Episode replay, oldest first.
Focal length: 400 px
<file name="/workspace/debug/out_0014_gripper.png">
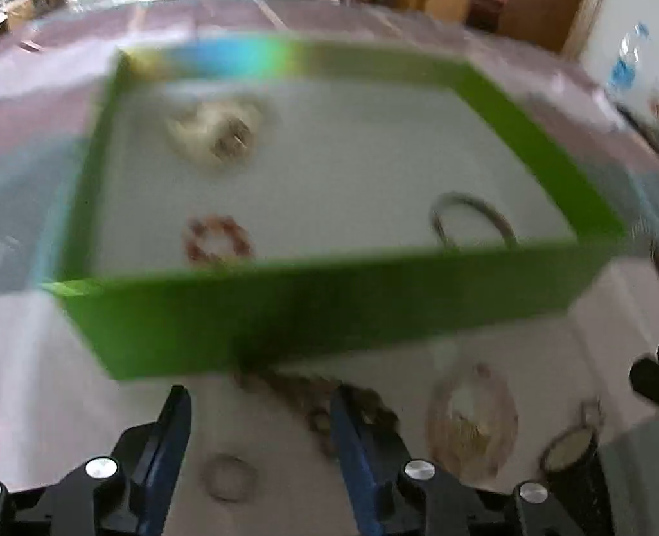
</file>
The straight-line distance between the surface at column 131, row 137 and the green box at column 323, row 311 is 20.3 cm.
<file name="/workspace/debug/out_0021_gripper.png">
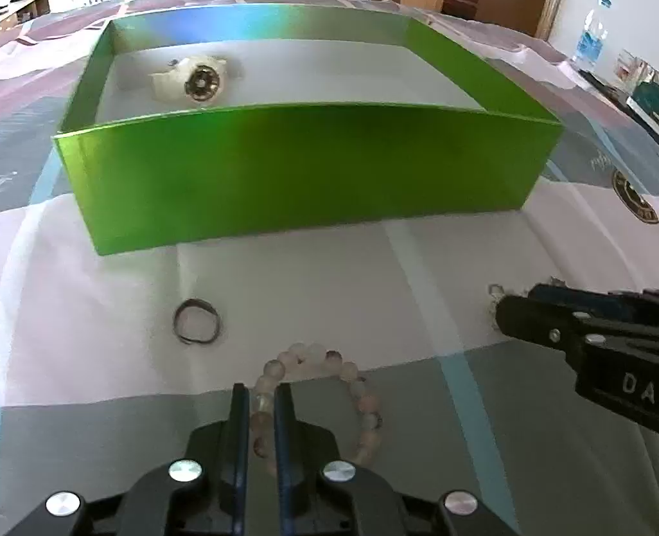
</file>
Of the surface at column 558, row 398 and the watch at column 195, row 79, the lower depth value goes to the surface at column 558, row 398.
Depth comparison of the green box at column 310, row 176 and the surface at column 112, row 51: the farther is the surface at column 112, row 51.
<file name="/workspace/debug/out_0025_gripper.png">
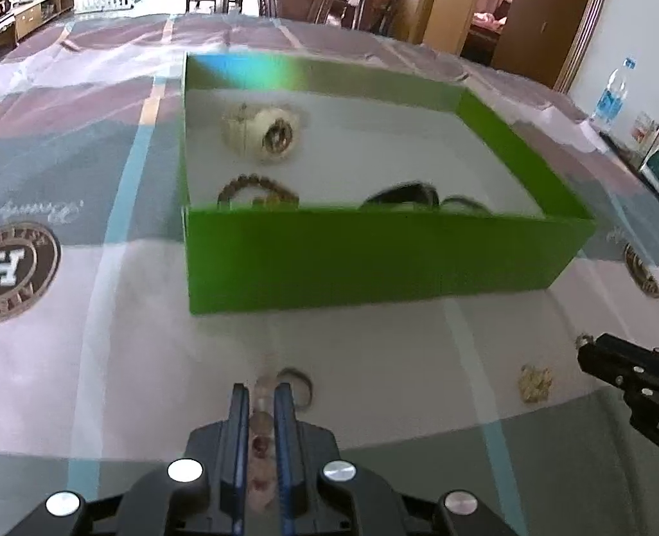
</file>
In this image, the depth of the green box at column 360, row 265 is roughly 20.1 cm.
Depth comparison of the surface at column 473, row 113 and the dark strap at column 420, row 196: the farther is the surface at column 473, row 113.
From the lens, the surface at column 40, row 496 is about 11.4 cm away.
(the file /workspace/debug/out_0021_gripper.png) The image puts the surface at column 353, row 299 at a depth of 18.5 cm.
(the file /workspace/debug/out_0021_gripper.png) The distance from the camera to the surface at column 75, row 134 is 12.2 cm.
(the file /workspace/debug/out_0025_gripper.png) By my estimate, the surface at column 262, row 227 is 16.3 cm from the camera.
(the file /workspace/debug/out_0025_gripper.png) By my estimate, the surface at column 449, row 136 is 39.7 cm from the camera.
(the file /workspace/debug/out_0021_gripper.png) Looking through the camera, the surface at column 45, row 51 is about 37.0 cm away.
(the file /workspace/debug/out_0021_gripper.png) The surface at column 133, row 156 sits 14.0 cm from the camera.
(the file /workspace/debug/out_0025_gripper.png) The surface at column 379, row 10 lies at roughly 226.8 cm from the camera.
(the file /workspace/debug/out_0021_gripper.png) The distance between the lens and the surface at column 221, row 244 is 19.3 cm.
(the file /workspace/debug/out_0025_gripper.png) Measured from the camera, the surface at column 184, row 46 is 47.8 cm away.
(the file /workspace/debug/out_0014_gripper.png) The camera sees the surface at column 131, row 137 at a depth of 24.6 cm.
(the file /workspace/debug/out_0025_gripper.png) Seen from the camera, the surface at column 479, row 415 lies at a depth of 20.2 cm.
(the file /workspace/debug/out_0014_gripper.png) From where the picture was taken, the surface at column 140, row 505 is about 6.2 cm away.
